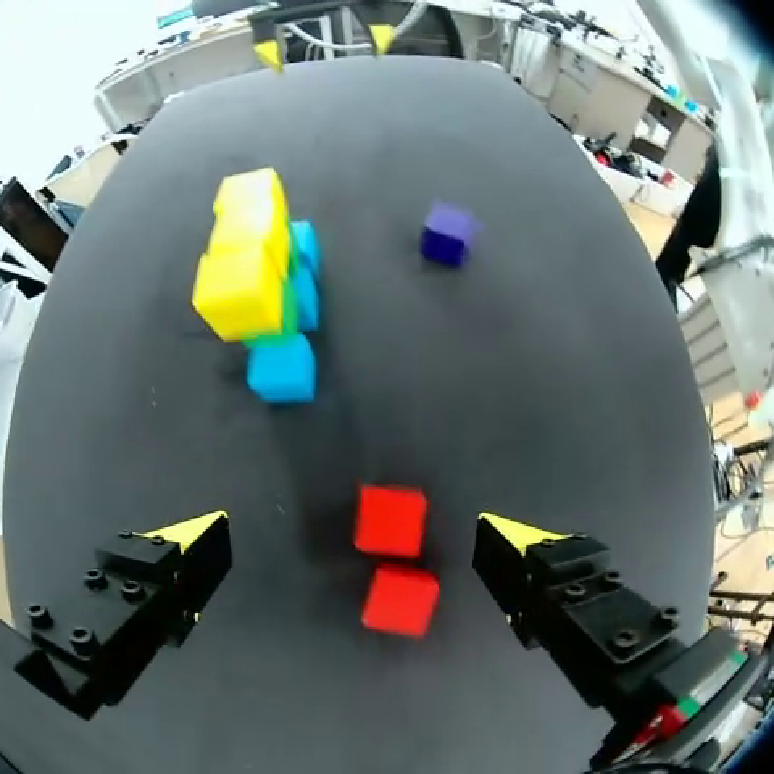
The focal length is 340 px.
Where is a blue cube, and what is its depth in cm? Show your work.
Position in the image: (305, 289)
Endpoints: (301, 266), (311, 332)
Size in the image = sqrt((311 - 301)^2 + (332 - 266)^2) = 67 px
True size: about 4.2 cm
Depth = focal length * true size / size in the image = 340 * 4.2 / 67 = 21.3 cm
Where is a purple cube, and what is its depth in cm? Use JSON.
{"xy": [452, 226], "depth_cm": 20.4}
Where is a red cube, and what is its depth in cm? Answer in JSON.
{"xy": [405, 592], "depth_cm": 14.1}
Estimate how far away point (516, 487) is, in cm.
18.0
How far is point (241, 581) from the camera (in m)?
0.17
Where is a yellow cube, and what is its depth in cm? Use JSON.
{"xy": [236, 294], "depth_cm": 12.7}
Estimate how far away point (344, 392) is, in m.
0.21
